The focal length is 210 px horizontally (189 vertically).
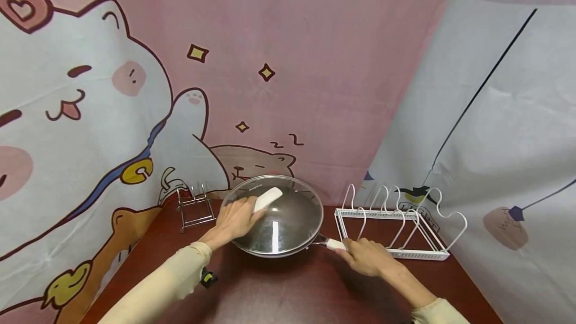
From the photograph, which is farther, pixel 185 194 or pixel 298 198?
pixel 185 194

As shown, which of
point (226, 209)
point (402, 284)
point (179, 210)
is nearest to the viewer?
point (402, 284)

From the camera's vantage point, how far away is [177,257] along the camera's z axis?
15.81 inches

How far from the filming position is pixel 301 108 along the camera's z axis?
584mm

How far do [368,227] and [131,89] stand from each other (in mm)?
915

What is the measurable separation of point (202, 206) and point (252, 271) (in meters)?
0.314

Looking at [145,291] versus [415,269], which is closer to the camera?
[145,291]

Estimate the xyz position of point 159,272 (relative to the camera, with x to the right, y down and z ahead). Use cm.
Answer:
(-21.6, 21.4, 37.4)

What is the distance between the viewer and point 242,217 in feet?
1.668

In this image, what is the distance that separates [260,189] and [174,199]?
1.123 ft

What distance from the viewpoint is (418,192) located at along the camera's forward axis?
77.9cm

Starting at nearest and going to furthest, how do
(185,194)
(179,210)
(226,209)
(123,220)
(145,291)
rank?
(145,291) → (226,209) → (123,220) → (179,210) → (185,194)

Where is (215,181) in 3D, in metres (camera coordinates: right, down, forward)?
(-0.251, 0.077, 0.796)

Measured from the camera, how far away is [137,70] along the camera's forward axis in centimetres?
52.7

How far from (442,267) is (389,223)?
0.210 meters

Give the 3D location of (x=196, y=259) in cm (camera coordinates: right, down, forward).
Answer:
(-16.4, 20.4, 40.6)

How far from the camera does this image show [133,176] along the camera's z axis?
0.603 m

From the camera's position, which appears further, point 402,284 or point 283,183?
point 283,183

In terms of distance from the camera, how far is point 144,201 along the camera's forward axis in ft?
2.221

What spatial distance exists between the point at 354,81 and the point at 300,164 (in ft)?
1.071

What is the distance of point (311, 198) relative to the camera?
778 millimetres

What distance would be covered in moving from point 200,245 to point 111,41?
504 mm

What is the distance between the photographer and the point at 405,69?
0.495 meters
